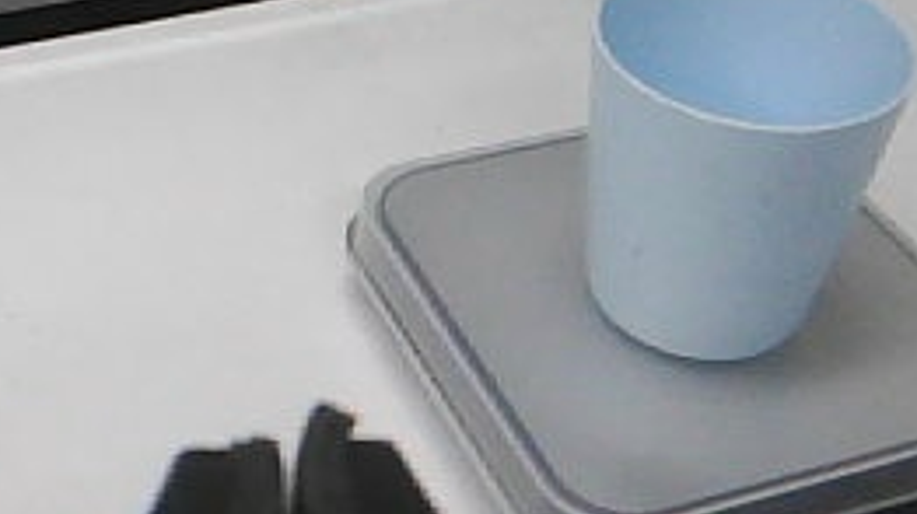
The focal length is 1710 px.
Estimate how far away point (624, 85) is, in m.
0.398
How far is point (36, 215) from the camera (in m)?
0.538
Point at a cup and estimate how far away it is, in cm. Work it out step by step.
Pixel: (750, 82)
Endpoints: (591, 99), (855, 212)
Size in pixels = √((855 - 591)² + (212 - 99)²) = 287 px
Actual size ≈ 6.7 cm
Depth = focal length × actual size / size in pixels = 1710 × 6.7 / 287 = 39.9 cm
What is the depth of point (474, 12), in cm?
64.2
